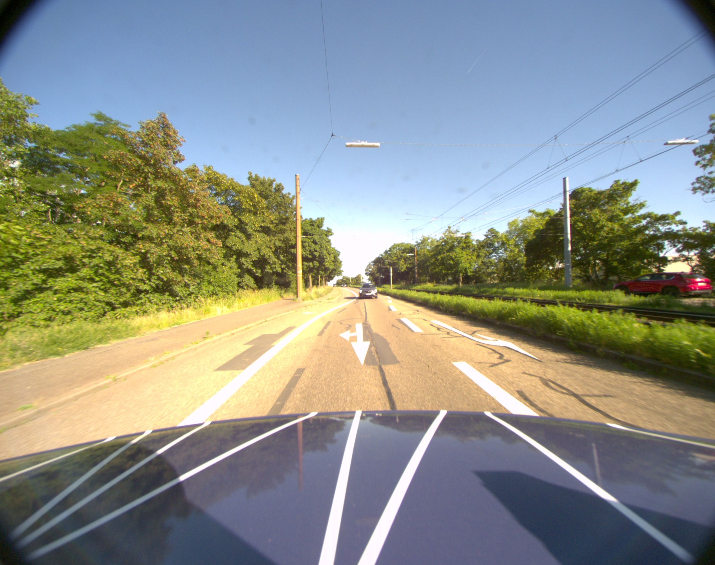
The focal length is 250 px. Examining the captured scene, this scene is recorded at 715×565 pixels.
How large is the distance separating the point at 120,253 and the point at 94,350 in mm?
3439

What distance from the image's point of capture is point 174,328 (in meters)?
9.67

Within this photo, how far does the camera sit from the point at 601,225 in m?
24.8

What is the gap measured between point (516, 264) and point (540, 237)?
70.8ft

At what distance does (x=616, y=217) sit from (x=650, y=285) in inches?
685

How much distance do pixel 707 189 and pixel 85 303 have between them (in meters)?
34.2

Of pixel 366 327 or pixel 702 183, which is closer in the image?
pixel 366 327

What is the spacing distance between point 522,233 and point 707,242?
3187cm

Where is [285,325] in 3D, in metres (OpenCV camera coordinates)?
(-3.16, 1.71, 10.80)

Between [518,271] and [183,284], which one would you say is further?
[518,271]

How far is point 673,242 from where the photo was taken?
23.4 meters

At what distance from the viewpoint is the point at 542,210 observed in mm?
40303

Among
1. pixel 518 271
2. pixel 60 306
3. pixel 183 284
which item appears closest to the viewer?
pixel 60 306

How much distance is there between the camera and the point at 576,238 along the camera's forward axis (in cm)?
2682

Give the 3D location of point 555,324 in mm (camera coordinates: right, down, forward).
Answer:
(4757, 934, 6085)

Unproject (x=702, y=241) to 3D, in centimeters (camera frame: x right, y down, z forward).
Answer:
(2888, -364, 2111)

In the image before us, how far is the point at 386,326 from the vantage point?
29.5 feet

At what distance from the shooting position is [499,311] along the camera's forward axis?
323 inches

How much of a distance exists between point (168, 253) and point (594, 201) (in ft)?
126

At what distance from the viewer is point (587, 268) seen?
93.2ft

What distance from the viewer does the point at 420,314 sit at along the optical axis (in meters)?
12.0

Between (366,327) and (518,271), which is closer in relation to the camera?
(366,327)

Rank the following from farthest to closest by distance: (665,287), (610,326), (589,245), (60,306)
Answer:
(589,245)
(665,287)
(60,306)
(610,326)
